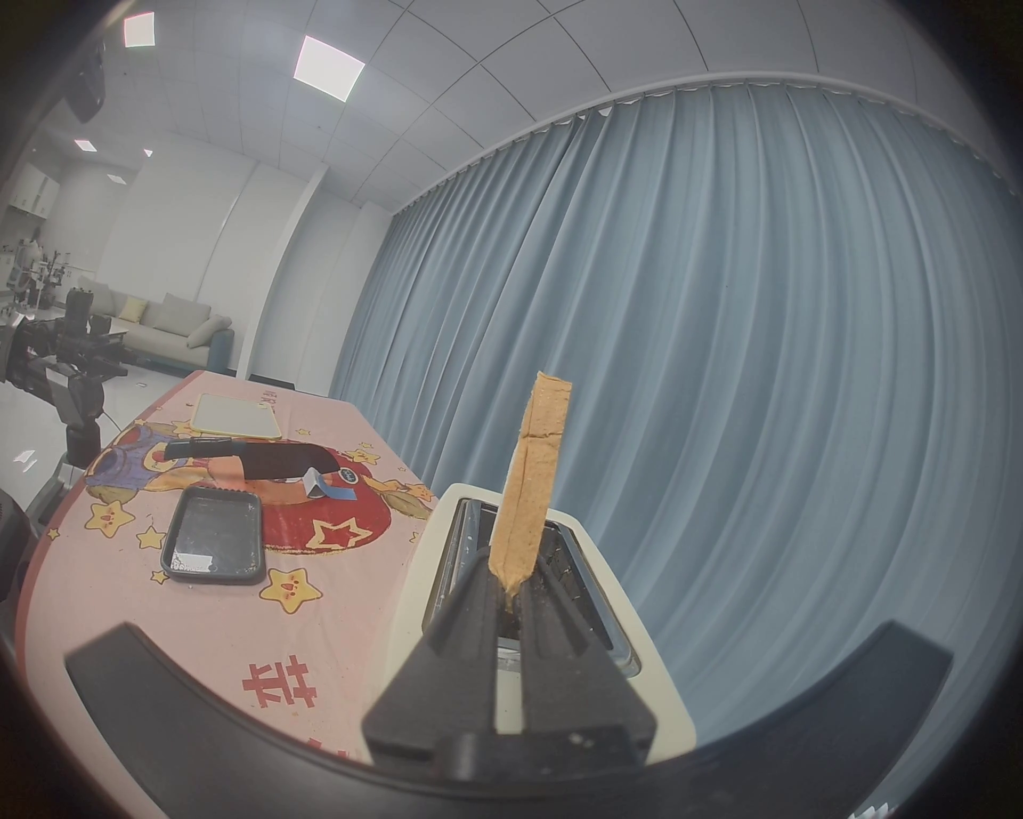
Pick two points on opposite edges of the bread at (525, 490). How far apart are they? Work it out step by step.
Physical size ≈ 1.5 cm
Edges: (504, 486), (551, 497)
Size in pixels = √((551 − 504)² + (497 − 486)²) = 48 px
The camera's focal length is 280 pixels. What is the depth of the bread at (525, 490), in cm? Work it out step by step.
Distance from the camera = focal length × physical size ÷ size in pixels = 280 × 1.5 ÷ 48 = 8.8 cm
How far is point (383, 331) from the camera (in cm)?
232.7
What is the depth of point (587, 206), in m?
1.062
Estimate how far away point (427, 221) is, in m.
2.313
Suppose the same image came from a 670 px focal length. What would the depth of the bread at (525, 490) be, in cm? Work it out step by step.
Distance from the camera = focal length × physical size ÷ size in pixels = 670 × 1.5 ÷ 48 = 20.9 cm
